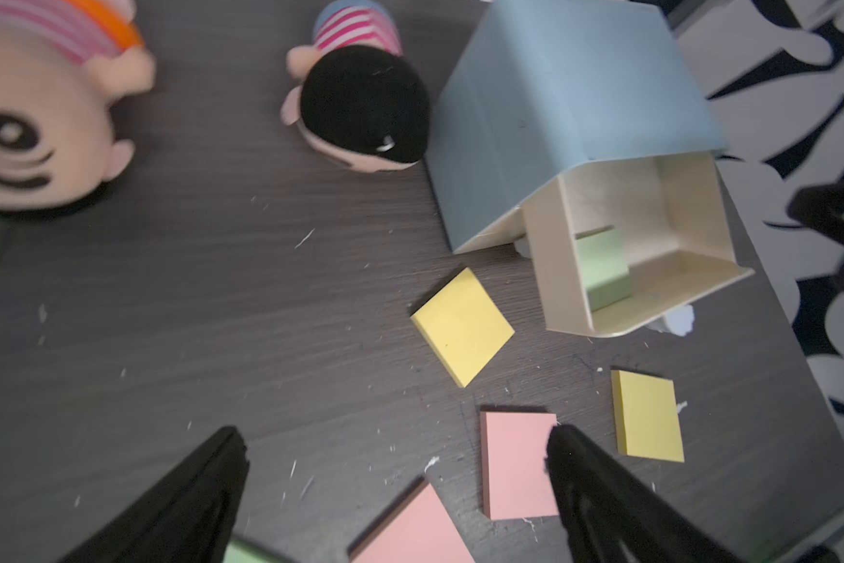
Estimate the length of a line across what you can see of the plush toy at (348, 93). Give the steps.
True span ~ 14.3 cm
Edges: (315, 24), (385, 170)
Span in pixels = sqrt((385 - 315)**2 + (170 - 24)**2) = 162 px
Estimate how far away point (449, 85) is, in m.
0.28
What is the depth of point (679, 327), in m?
0.23
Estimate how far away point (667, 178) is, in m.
0.29
